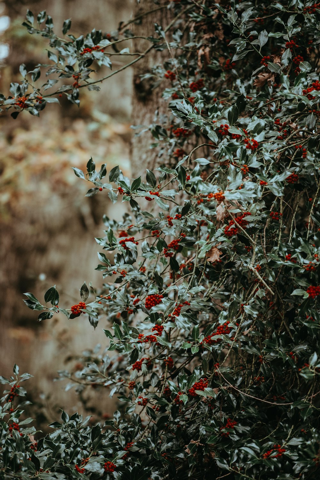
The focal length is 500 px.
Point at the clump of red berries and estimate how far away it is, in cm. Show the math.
Pixel: (217, 332)
Edge pixels: (201, 343), (229, 322)
Size in pixels = √((229 − 201)² + (343 − 322)²) = 35 px
Real size ≈ 8.5 cm
Depth = focal length × real size ÷ size in pixels = 500 × 8.5 ÷ 35 = 121.4 cm
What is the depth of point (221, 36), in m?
1.583
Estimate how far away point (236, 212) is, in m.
1.180
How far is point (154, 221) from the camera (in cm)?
119.4
